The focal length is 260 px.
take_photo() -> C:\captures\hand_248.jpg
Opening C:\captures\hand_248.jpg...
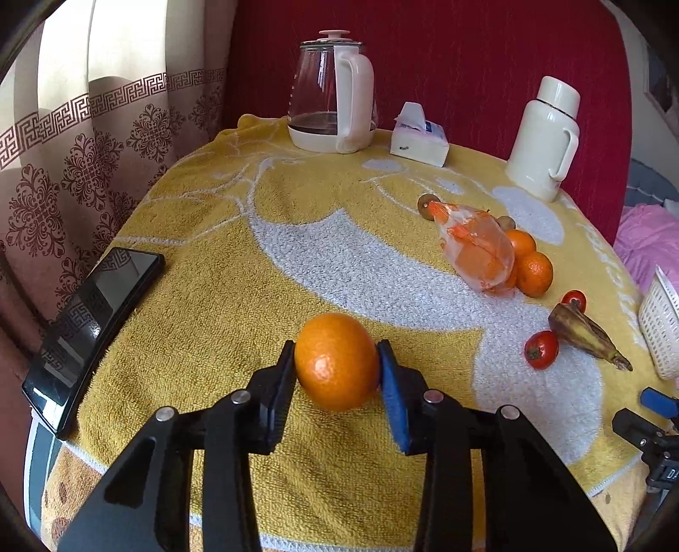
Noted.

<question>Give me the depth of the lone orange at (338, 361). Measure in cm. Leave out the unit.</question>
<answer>9.5</answer>
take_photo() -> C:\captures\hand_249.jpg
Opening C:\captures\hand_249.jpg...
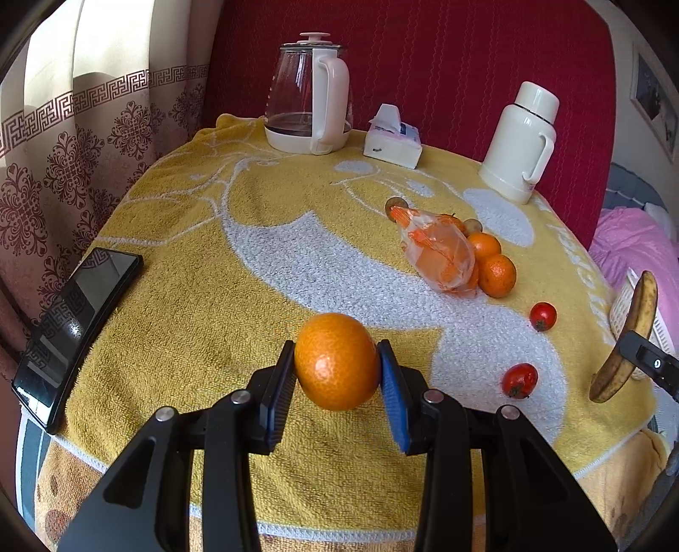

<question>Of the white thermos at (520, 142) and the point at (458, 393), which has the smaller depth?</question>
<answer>point at (458, 393)</answer>
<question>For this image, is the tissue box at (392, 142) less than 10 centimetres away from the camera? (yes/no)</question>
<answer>no</answer>
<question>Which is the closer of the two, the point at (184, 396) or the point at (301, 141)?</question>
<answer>point at (184, 396)</answer>
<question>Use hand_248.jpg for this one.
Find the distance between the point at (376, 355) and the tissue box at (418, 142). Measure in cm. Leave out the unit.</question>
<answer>36.4</answer>
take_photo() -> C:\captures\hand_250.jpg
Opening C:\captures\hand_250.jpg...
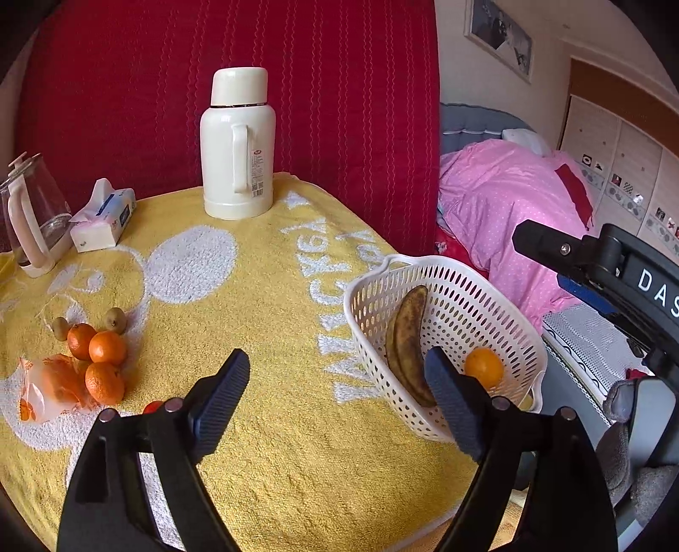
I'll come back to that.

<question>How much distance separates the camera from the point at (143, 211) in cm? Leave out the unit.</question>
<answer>37.1</answer>
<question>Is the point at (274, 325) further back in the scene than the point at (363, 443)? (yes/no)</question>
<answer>yes</answer>
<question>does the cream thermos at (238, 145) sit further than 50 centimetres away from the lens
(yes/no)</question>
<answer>no</answer>
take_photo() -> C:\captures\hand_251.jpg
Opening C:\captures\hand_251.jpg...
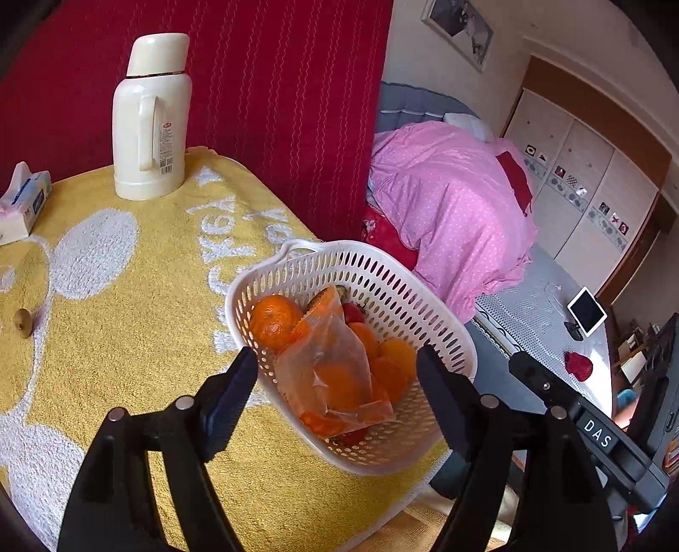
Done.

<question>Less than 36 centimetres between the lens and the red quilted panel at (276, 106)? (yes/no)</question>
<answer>no</answer>
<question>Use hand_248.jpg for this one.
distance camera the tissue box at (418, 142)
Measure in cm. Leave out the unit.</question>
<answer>35.2</answer>
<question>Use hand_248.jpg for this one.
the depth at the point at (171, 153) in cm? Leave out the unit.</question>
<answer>48.2</answer>
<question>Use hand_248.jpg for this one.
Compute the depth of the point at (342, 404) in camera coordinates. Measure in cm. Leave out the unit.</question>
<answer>9.5</answer>
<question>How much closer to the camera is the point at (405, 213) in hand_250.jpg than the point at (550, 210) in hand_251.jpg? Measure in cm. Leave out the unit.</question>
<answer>139.4</answer>
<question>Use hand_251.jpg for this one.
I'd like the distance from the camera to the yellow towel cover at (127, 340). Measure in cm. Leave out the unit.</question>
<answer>16.5</answer>
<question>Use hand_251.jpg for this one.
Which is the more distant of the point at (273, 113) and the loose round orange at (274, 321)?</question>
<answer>point at (273, 113)</answer>
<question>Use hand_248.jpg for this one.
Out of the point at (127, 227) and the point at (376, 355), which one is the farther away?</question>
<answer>point at (127, 227)</answer>
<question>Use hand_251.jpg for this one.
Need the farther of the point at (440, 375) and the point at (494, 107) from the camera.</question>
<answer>point at (494, 107)</answer>
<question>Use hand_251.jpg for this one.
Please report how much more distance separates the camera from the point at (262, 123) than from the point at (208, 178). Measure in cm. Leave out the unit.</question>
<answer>34.6</answer>
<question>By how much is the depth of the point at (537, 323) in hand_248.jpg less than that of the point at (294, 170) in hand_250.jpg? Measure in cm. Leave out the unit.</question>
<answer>62.4</answer>
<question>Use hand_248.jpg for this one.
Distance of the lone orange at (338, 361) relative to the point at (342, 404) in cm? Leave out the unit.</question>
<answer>1.9</answer>
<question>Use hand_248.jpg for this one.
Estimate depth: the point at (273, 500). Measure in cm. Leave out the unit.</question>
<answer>8.4</answer>
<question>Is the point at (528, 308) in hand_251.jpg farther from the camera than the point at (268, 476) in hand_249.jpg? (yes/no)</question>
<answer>yes</answer>
